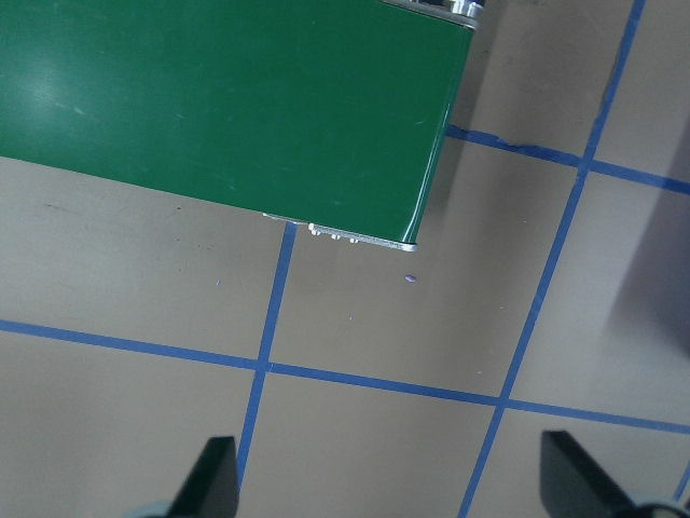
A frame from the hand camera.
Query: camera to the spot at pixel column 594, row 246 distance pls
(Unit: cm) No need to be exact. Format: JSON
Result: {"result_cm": 46}
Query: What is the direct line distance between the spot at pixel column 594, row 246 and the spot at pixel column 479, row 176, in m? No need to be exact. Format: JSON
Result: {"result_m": 0.13}
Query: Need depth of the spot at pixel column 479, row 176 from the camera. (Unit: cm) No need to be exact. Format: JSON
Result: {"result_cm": 43}
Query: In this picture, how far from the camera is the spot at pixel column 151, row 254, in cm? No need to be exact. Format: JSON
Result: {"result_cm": 41}
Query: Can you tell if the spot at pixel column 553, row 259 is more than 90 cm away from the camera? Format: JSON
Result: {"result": false}
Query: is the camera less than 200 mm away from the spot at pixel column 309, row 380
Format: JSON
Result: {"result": false}
